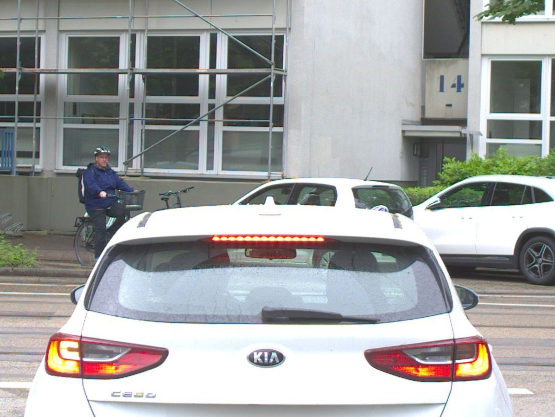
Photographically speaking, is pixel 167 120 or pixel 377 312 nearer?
pixel 377 312

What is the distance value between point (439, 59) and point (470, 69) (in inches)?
32.5

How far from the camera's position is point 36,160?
33.9 meters

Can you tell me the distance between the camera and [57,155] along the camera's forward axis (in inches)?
1313

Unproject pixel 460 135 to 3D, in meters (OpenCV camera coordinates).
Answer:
(4.36, -1.72, 37.96)

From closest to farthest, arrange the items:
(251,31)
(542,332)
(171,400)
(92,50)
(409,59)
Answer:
(171,400), (542,332), (251,31), (92,50), (409,59)

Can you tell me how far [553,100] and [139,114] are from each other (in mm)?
12715

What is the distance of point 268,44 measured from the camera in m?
36.8

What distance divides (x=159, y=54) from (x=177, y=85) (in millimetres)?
5354

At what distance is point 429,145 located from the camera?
124ft

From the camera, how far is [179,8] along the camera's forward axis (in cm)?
3216

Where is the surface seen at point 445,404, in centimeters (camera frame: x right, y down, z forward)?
(56, 65, 531)

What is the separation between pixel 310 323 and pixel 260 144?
26644 millimetres

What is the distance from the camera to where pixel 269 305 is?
5.46 meters

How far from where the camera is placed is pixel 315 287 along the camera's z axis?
17.6ft

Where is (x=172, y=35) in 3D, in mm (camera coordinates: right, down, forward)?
(-2135, -3492, 32350)

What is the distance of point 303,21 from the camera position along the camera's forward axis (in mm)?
31049

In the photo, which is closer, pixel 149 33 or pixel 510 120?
pixel 149 33

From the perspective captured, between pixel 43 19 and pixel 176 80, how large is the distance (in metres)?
5.15

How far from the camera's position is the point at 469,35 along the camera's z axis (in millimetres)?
41746

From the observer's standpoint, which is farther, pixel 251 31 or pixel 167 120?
pixel 167 120

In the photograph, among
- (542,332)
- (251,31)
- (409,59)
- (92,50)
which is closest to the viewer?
(542,332)

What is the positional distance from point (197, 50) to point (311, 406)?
33785mm
